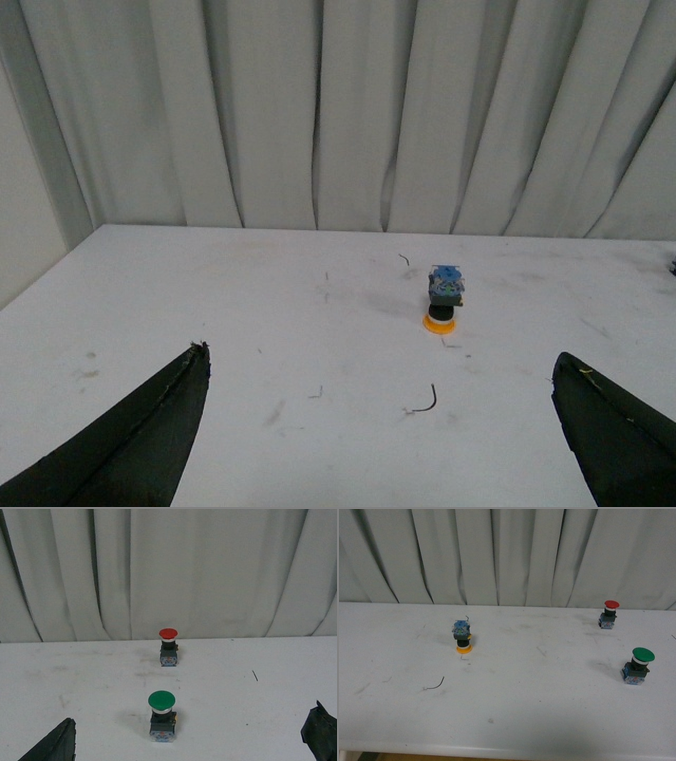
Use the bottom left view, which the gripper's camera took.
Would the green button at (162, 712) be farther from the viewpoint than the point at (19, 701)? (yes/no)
No.
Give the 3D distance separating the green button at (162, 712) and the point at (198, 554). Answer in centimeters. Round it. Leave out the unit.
35
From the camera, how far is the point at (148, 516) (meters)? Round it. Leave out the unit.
0.55
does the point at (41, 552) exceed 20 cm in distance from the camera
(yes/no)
Yes.
